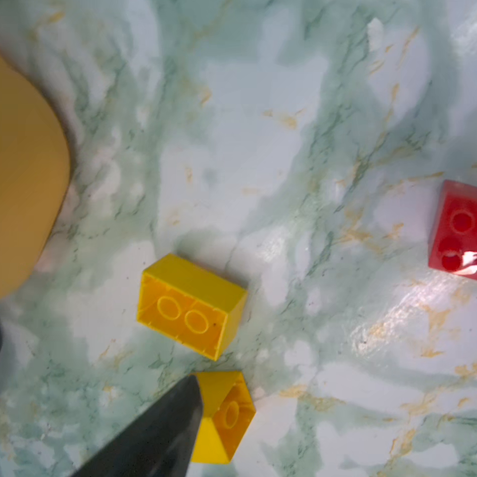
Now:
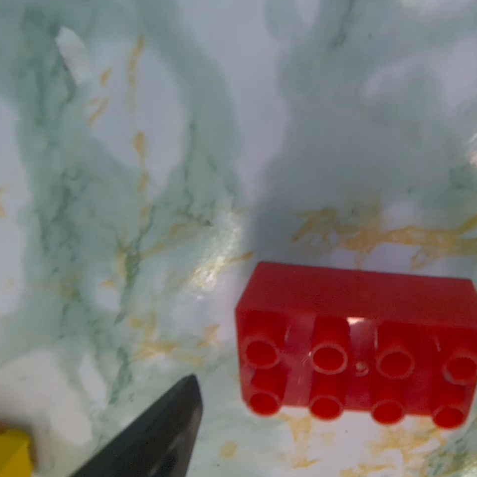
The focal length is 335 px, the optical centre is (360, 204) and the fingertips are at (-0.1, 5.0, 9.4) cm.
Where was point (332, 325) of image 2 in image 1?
out of view
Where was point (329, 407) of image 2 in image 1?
out of view
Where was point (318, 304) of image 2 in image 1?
out of view
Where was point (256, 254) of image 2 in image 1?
[445, 174]
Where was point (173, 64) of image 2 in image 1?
[431, 44]
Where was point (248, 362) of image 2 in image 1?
[451, 229]
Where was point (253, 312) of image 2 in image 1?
[457, 198]
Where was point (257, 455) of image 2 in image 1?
[396, 339]
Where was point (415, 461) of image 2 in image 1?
out of view
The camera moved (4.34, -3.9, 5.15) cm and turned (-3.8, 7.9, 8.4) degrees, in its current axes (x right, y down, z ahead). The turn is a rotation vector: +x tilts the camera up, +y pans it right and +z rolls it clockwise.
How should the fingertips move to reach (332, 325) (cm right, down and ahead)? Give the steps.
Same point in image 1: out of view, so can't triangulate
Depth ~ 7.9 cm
Right of the camera ~ -0.7 cm
Down from the camera ~ 2.7 cm
From the fingertips = (right, down, depth) - fingertips = (-0.7, 2.7, 7.9) - (-0.1, 5.0, 9.4) = (-0.6, -2.3, -1.5) cm
Between the fingers? no
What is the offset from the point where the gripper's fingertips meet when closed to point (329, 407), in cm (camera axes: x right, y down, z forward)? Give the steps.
Same point in image 1: out of view, so can't triangulate
Depth ~ 8.7 cm
Right of the camera ~ -0.8 cm
Down from the camera ~ 5.0 cm
From the fingertips = (right, down, depth) - fingertips = (-0.8, 5.0, 8.7) - (-0.1, 5.0, 9.4) = (-0.7, 0.0, -0.7) cm
Between the fingers? yes
